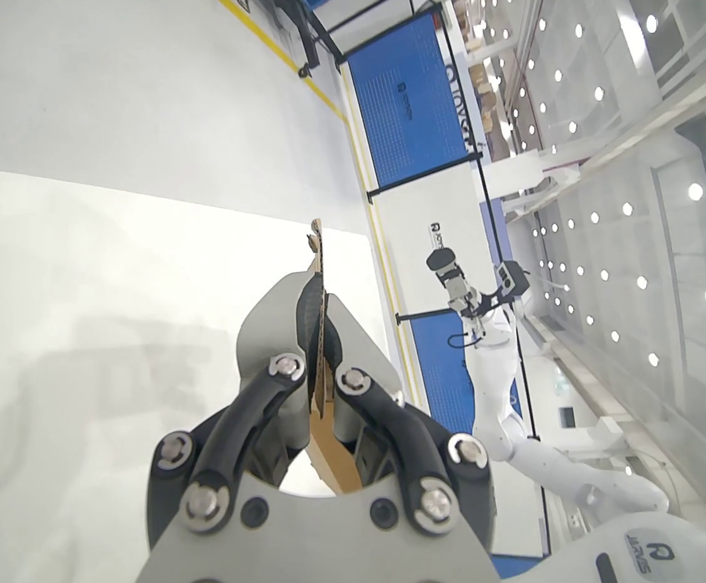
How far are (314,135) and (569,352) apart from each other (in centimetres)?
631.7

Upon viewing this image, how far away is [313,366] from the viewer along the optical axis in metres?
0.11

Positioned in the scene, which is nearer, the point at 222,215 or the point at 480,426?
the point at 222,215

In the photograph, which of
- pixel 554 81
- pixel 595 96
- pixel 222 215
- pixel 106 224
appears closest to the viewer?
pixel 106 224

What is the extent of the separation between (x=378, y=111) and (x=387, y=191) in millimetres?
855

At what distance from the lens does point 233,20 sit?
1587 mm

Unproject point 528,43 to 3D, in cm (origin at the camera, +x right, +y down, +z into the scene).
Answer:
(240.8, -337.7, 416.8)

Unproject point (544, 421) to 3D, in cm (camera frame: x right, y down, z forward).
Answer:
(339.0, 230.3, 545.8)

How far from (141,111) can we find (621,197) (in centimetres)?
546.3

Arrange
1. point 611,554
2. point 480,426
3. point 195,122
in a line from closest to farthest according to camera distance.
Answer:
point 611,554 → point 480,426 → point 195,122

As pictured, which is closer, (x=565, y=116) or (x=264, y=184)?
(x=264, y=184)

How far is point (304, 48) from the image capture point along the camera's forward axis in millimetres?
2221

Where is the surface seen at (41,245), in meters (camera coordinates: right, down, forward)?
(-0.220, -0.033, 0.185)

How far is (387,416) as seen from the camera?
0.258 ft

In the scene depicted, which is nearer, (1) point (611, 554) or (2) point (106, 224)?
(2) point (106, 224)

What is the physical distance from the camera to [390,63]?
125.56 inches

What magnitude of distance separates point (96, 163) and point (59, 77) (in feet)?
0.83

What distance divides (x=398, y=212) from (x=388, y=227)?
191 mm

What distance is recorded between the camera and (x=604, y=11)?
309.6cm

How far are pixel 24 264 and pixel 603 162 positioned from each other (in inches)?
209.51

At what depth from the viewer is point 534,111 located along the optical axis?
4.78 m

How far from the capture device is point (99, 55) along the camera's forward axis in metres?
0.84

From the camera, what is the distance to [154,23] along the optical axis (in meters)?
1.07
